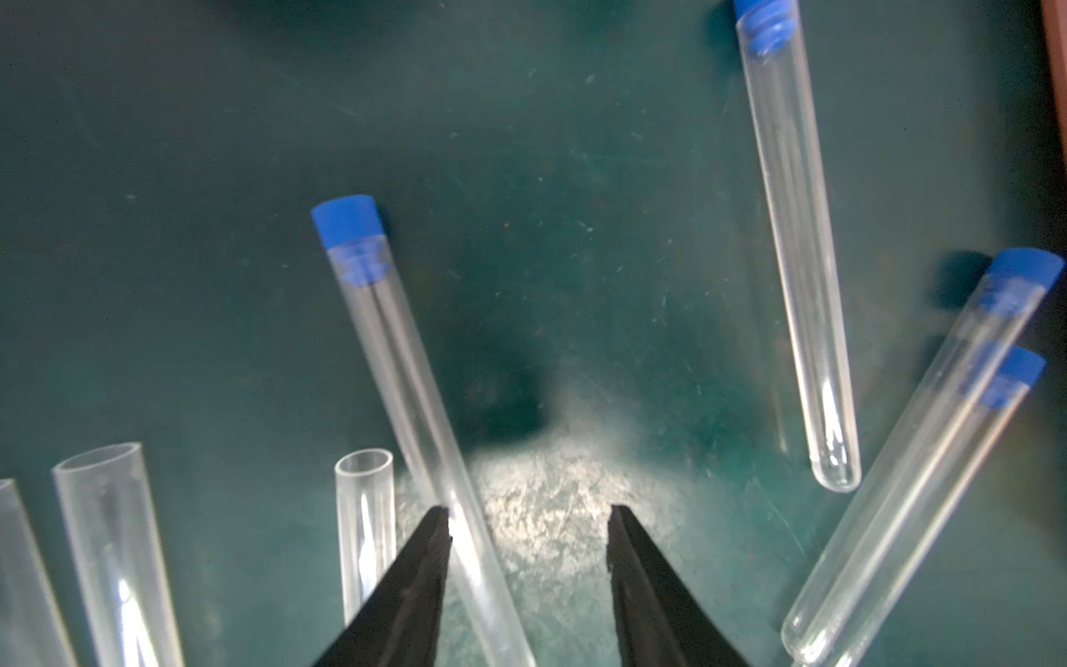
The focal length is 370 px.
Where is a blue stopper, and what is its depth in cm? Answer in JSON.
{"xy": [346, 218], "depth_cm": 10.3}
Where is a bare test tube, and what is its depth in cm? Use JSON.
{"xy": [101, 480], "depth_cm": 10.2}
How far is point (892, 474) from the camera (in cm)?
13.8
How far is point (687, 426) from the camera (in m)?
0.13
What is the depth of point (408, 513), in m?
0.12
